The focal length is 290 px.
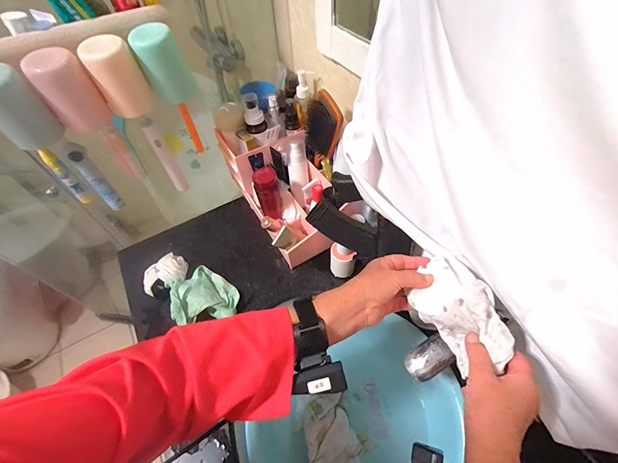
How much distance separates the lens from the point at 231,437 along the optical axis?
46.1 cm

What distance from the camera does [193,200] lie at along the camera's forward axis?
5.775 feet

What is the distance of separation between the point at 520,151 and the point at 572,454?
16.90 inches

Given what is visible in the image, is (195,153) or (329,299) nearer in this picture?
(329,299)

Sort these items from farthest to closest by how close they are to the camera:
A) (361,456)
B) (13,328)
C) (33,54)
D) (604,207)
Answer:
1. (13,328)
2. (361,456)
3. (33,54)
4. (604,207)

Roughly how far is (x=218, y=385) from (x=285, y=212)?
1.359 feet

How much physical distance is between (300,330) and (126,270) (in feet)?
1.664

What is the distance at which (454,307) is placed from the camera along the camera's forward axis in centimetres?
33.7

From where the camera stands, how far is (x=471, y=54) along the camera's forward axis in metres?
0.263

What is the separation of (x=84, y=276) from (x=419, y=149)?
169.7 centimetres

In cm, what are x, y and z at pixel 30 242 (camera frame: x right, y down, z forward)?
(-127.2, 5.2, 134.0)

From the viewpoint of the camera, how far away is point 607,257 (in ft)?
0.839

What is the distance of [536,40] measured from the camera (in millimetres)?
231

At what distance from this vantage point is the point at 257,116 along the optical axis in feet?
2.064

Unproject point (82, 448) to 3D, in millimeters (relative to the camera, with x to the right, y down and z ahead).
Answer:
(-160, 154, 207)

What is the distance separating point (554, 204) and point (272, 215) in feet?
1.593

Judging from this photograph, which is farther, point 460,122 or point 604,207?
point 460,122

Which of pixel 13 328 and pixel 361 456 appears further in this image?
pixel 13 328

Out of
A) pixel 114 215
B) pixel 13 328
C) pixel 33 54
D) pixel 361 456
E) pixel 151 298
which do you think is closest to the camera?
pixel 33 54

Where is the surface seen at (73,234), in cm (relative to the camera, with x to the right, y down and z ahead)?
(-119.2, 1.6, 148.2)

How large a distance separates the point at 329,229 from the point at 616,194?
351 mm

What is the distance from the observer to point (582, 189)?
25.2cm

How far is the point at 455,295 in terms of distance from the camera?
0.338 m
